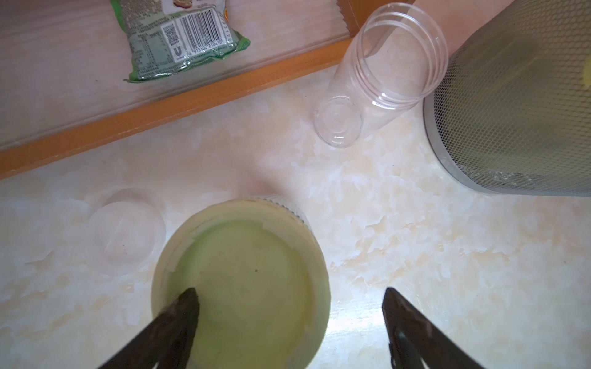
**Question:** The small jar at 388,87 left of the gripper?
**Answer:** no

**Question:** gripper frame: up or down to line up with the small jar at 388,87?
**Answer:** up

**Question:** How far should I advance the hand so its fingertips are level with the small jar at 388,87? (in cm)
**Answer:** 8.6

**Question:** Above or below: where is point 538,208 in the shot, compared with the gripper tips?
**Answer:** above

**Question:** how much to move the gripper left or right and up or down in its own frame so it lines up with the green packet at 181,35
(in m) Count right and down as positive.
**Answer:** (-0.103, -0.115)

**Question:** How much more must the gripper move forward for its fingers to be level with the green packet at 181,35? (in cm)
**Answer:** 16.9

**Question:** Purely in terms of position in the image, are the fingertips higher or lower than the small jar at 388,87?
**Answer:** lower

